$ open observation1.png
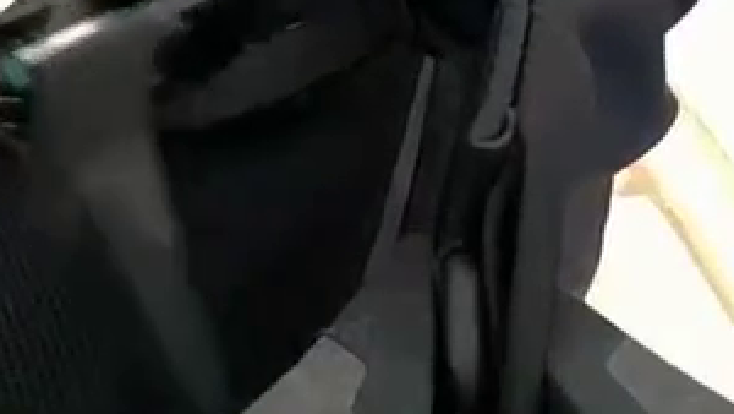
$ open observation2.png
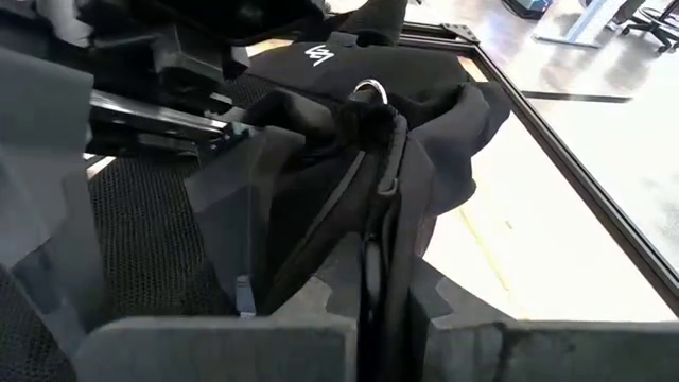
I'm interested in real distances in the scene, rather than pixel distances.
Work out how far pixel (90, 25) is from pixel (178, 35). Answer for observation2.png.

about 2.6 cm

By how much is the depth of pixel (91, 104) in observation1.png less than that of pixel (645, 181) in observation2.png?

186.0 cm

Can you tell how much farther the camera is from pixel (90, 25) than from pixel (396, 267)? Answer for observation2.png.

about 3.0 cm

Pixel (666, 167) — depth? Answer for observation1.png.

about 40.9 cm

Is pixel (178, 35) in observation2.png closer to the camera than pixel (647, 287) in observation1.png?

yes

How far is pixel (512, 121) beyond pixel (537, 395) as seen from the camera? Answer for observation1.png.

about 2.8 cm

